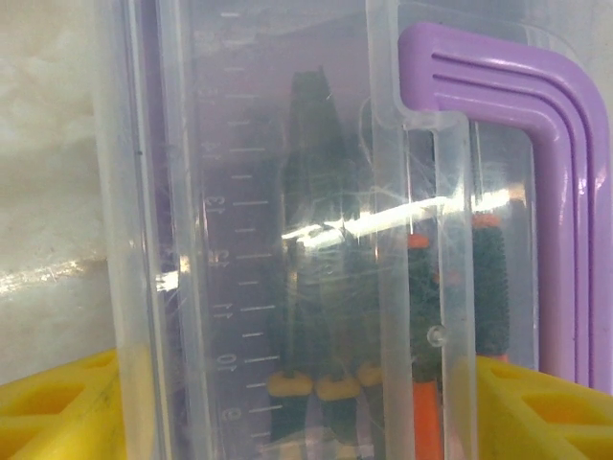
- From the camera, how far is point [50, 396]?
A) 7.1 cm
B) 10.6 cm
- A
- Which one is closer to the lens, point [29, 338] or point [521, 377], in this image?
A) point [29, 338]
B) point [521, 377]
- B
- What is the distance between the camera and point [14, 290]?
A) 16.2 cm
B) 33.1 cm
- A
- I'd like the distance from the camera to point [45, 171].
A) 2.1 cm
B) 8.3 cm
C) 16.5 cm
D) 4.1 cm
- C
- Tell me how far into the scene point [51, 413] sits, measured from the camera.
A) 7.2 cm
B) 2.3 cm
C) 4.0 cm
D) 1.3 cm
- A
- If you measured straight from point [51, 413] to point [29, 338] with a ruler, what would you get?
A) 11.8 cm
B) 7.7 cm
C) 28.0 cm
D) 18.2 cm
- A
